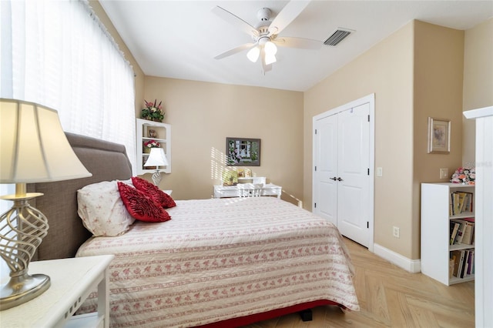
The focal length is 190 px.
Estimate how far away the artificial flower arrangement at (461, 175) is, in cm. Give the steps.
Edge pixels: (451, 176), (475, 176)
Physical size ≈ 26.5 cm
Apparent size = 475 - 451 = 24 px
Depth = focal length × physical size / apparent size = 190 × 26.5 / 24 = 209.8 cm
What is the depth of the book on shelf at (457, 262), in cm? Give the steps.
Edge pixels: (458, 250), (455, 277)
Physical size ≈ 27.3 cm
Apparent size = √((458 - 455)² + (277 - 250)²) = 27 px
Depth = focal length × physical size / apparent size = 190 × 27.3 / 27 = 192.1 cm
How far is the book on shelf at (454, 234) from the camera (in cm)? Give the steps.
Edge pixels: (455, 221), (453, 244)
Physical size ≈ 23.6 cm
Apparent size = √((455 - 453)² + (244 - 221)²) = 23 px
Depth = focal length × physical size / apparent size = 190 × 23.6 / 23 = 195.0 cm
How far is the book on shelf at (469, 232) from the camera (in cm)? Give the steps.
Edge pixels: (469, 219), (468, 244)
Physical size ≈ 26.6 cm
Apparent size = √((469 - 468)² + (244 - 219)²) = 25 px
Depth = focal length × physical size / apparent size = 190 × 26.6 / 25 = 202.2 cm
